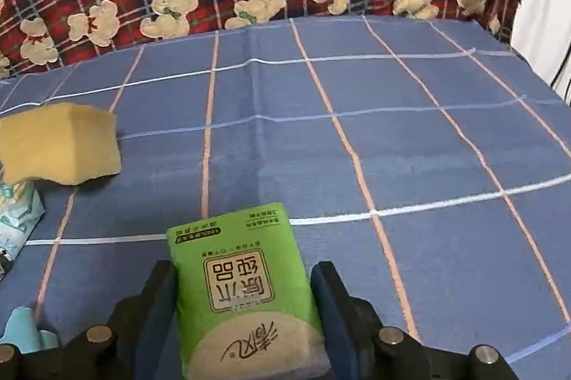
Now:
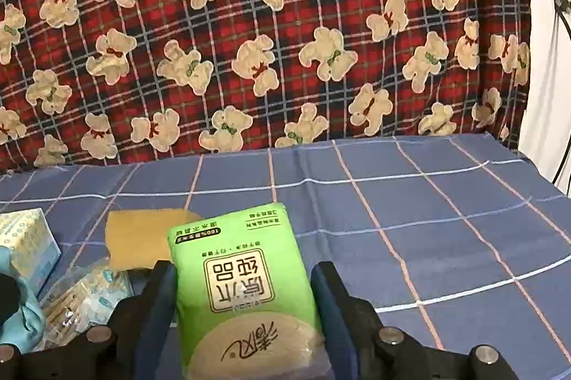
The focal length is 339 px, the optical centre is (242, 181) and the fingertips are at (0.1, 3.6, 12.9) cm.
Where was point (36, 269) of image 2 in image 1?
out of view
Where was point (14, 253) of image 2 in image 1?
out of view
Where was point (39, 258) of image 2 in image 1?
out of view
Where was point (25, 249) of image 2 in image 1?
out of view
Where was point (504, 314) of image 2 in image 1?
[487, 240]
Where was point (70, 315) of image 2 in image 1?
out of view
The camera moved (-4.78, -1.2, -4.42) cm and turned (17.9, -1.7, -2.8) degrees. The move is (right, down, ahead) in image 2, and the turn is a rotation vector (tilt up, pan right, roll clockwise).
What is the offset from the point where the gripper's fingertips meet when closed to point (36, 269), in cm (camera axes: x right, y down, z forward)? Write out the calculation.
In image 1: out of view, so can't triangulate
Depth ~ 23.2 cm
Right of the camera ~ -16.8 cm
Down from the camera ~ 7.2 cm
From the fingertips = (right, down, depth) - fingertips = (-16.8, 7.2, 23.2) - (0.1, 3.6, 12.9) = (-16.9, 3.6, 10.3) cm
Is that point where the fingertips would close? no
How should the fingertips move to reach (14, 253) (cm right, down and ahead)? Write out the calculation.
In image 1: out of view, so can't triangulate
Depth ~ 20.7 cm
Right of the camera ~ -17.0 cm
Down from the camera ~ 5.3 cm
From the fingertips = (right, down, depth) - fingertips = (-17.0, 5.3, 20.7) - (0.1, 3.6, 12.9) = (-17.1, 1.7, 7.8) cm
Is that point where the fingertips would close? no
